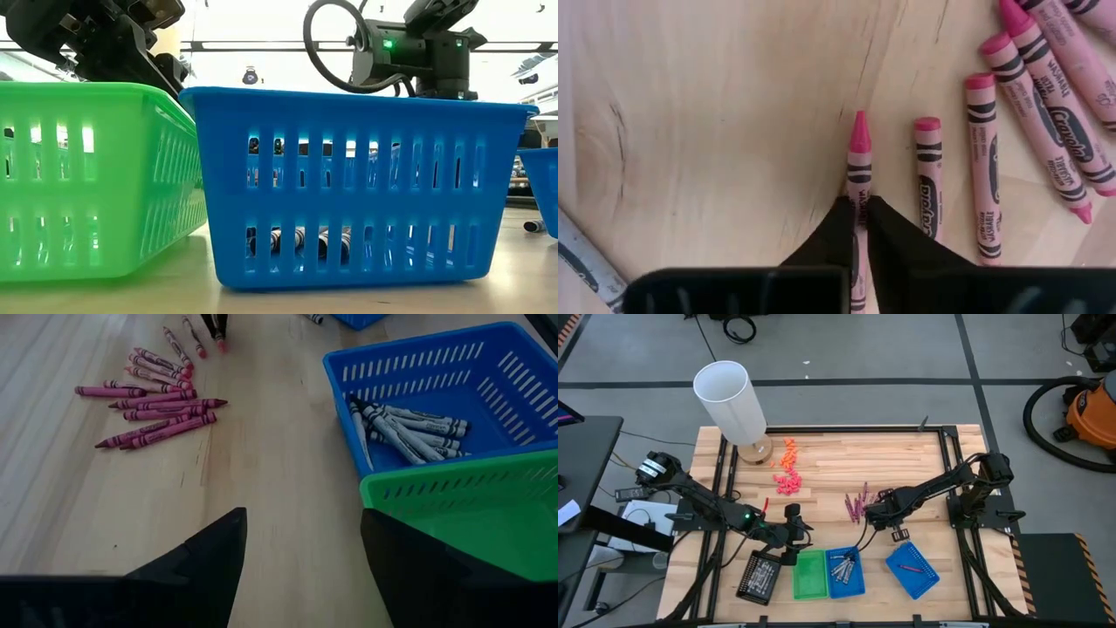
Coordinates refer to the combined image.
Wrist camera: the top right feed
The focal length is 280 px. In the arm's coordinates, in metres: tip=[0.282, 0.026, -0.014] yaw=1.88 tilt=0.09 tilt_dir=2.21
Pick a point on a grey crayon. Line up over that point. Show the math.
Grey crayon: at (584, 253)
Where the gripper would land: (862, 207)
Gap right in the picture ≈ -0.103 m
Gap up in the picture ≈ -0.013 m
Picture right, in the arm's axes = (cos(yaw), sin(yaw)) = (cos(1.88), sin(1.88)) = (-0.304, 0.953)
Picture up, in the arm's axes = (-sin(yaw), cos(yaw)) = (-0.953, -0.304)
Move = gap right · picture right + gap up · picture up = -0.103 · (-0.304, 0.953) + (-0.013) · (-0.953, -0.304) = (0.044, -0.094) m
New position = tip + move = (0.282, 0.026) + (0.044, -0.094) = (0.326, -0.068) m
Length of the move = √(0.044² + (-0.094)²) = 0.104 m
Lined up before the move (within 0.02 m)? 0.104 ≥ 0.02, so no
